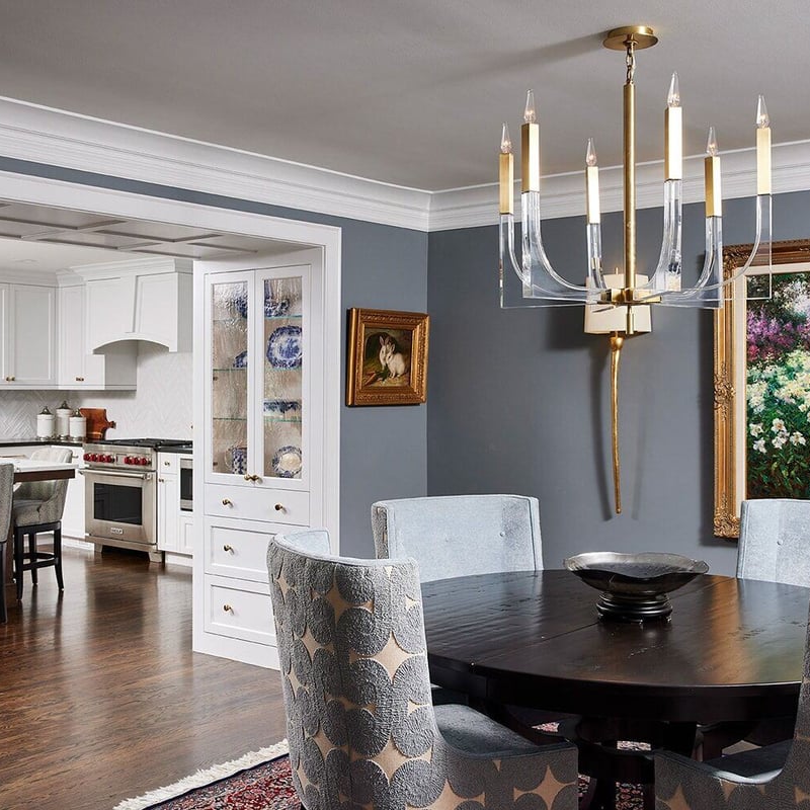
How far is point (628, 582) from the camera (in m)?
2.691
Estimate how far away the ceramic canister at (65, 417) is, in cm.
931.2
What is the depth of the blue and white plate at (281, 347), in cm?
508.6
